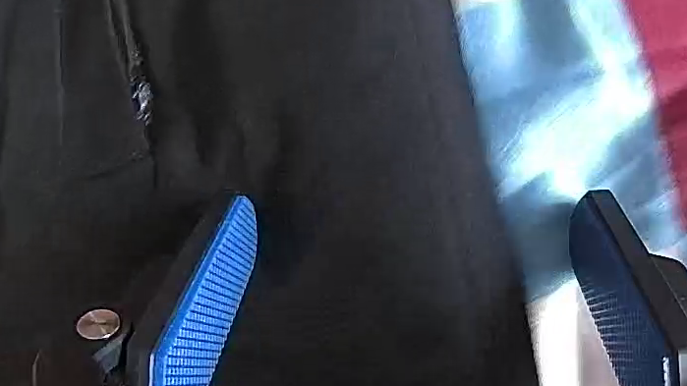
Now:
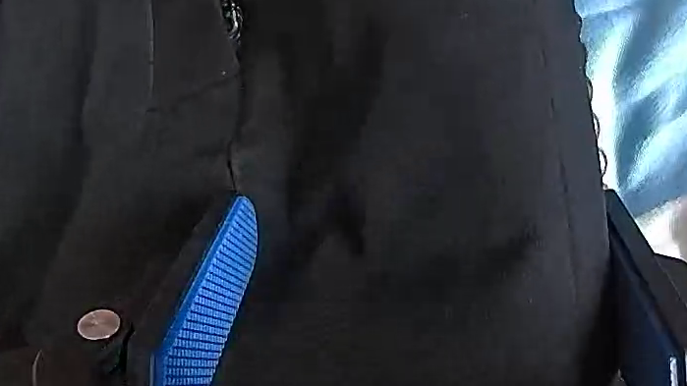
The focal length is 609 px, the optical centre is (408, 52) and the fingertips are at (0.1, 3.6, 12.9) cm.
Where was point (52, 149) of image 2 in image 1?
out of view
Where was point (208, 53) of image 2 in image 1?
[118, 132]
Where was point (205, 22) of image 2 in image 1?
[114, 99]
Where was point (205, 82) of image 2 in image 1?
[115, 161]
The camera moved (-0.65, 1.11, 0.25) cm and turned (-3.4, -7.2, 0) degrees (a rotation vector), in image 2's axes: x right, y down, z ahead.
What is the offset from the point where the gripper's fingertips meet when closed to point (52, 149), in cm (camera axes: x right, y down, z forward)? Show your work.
Same point in image 1: out of view, so can't triangulate
Estimated depth ≈ 17.0 cm
Right of the camera ≈ -11.5 cm
Down from the camera ≈ 3.1 cm
Offset = (right, down, depth) - fingertips = (-11.5, 3.1, 17.0) - (0.1, 3.6, 12.9) = (-11.6, -0.5, 4.1) cm
If I closed now, would that point be between the fingertips? no
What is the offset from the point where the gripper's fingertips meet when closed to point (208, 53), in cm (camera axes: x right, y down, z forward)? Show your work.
Same point in image 1: (118, 132)
Lens distortion: too large to triangulate
Estimated depth ≈ 14.2 cm
Right of the camera = (x - centre x) · depth / focal length = (208 - 408) · 14.2 / 609 = -4.7 cm
Down from the camera = (y - centre y) · depth / focal length = (53 - 52) · 14.2 / 609 = 0.0 cm
Offset = (right, down, depth) - fingertips = (-4.7, 0.0, 14.2) - (0.1, 3.6, 12.9) = (-4.8, -3.6, 1.3) cm
If I closed now, would that point be between the fingertips? no
